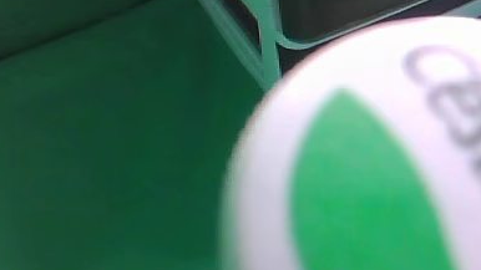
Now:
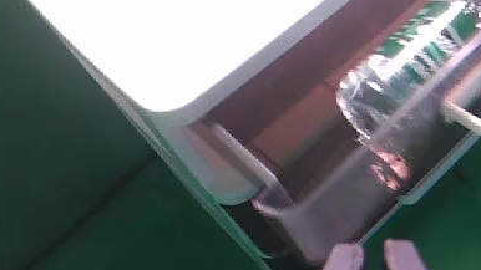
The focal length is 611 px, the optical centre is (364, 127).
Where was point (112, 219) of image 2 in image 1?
[128, 29]
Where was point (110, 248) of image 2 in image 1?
[119, 51]
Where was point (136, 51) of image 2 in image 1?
out of view
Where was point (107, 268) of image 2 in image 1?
[112, 66]
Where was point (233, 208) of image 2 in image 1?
out of view
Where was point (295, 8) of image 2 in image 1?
out of view
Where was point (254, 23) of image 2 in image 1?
out of view
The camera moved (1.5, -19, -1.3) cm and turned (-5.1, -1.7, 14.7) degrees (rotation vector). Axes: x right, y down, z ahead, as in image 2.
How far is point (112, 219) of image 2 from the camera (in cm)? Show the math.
In image 1: (128, 29)
Lens distortion: small
With the camera's turn undone = (128, 29) rotated by (5.1, 1.7, -14.7) degrees = (121, 36)
Shift in y = 36 − 219 = -183 px
Pixels from centre = 36 − 127 = -91 px
Depth = (focal length × move down − pixels from centre × move ahead) ÷ shift = (611 × (-19) − (-91) × (-1.3)) ÷ (-183) = (-11609 − 118.3) ÷ (-183) = -11727.3 ÷ (-183) = 64.1 cm
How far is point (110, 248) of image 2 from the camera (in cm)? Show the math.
In image 1: (119, 51)
Lens distortion: small
With the camera's turn undone = (119, 51) rotated by (5.1, 1.7, -14.7) degrees = (119, 60)
Shift in y = 60 − 248 = -188 px
Pixels from centre = 60 − 127 = -67 px
Depth = (focal length × move down − pixels from centre × move ahead) ÷ shift = (611 × (-19) − (-67) × (-1.3)) ÷ (-188) = (-11609 − 87.1) ÷ (-188) = -11696.1 ÷ (-188) = 62.2 cm
